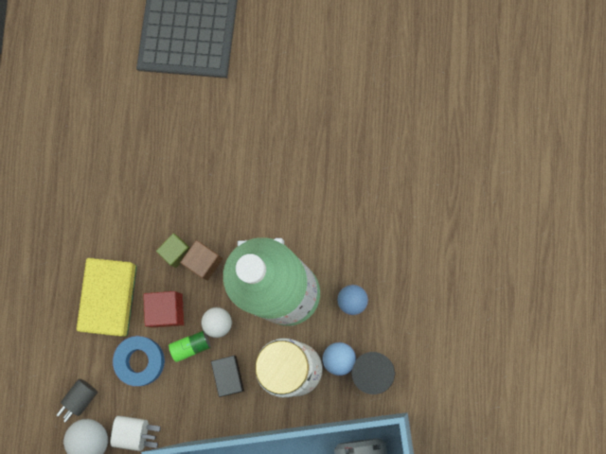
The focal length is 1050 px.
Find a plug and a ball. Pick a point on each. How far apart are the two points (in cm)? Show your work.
Plug: at (133, 433), depth: about 139.1 cm
Ball: at (216, 322), depth: about 139.4 cm
Difference in the image plane: about 18.4 cm
Depth difference = 139.4 - 139.1 = 0.3 cm
Straight-line distance = sqrt(difference in the image plane^2 + depth difference^2) = sqrt(18.4^2 + 0.3^2) = 18.4 cm
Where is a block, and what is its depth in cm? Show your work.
Position in the image: (173, 250)
Edge pixels: (165, 259), (183, 241)
Apparent size = sqrt((183 - 165)^2 + (259 - 241)^2) = 25 px
Actual size: about 3.4 cm
Depth = focal length * actual size / apparent size = 1050 * 3.4 / 25 = 142.8 cm
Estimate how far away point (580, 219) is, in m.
1.397
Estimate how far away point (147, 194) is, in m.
1.472
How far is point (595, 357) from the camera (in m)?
1.369
